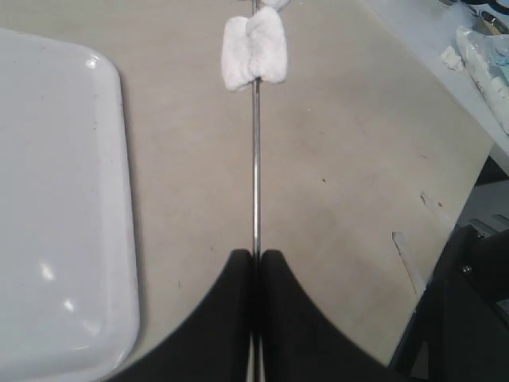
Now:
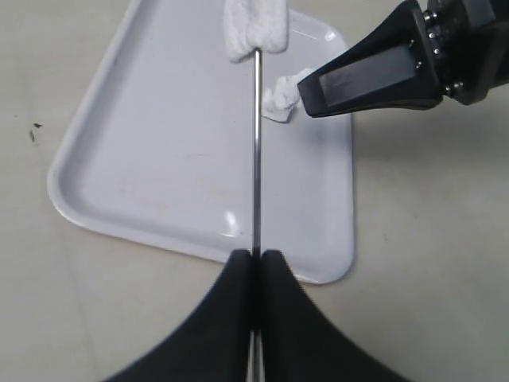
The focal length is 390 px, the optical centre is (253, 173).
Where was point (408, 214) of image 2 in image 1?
[200, 251]
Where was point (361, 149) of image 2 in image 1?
[144, 191]
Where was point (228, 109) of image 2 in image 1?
out of view
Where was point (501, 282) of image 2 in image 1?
hidden
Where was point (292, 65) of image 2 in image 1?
[46, 106]
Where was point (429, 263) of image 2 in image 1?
hidden
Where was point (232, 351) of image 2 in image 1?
on the gripper
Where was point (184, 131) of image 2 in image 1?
out of view
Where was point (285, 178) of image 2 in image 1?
[47, 257]
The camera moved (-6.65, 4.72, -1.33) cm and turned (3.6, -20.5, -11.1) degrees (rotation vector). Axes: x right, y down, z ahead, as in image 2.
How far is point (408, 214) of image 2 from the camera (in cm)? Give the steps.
Match in image 1: (200, 251)
Lens distortion: small
With the camera's turn undone = (200, 251) rotated by (-3.6, 20.5, 11.1) degrees = (324, 280)
Parallax in x = 324 − 408 = -84 px
Pixels from centre = 324 − 253 = 71 px
Depth = (focal length × move right − pixels from centre × move ahead) ÷ parallax = (390 × (-6.65) − 71 × (-1.33)) ÷ (-84) = (-2593.5 − (-94.43)) ÷ (-84) = -2499.07 ÷ (-84) = 29.8 cm
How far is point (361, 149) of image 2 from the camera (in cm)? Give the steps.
Match in image 1: (144, 191)
Lens distortion: small
With the camera's turn undone = (144, 191) rotated by (-3.6, 20.5, 11.1) degrees = (282, 207)
Parallax in x = 282 − 361 = -79 px
Pixels from centre = 282 − 253 = 29 px
Depth = (focal length × move right − pixels from centre × move ahead) ÷ parallax = (390 × (-6.65) − 29 × (-1.33)) ÷ (-79) = (-2593.5 − (-38.57)) ÷ (-79) = -2554.93 ÷ (-79) = 32.3 cm
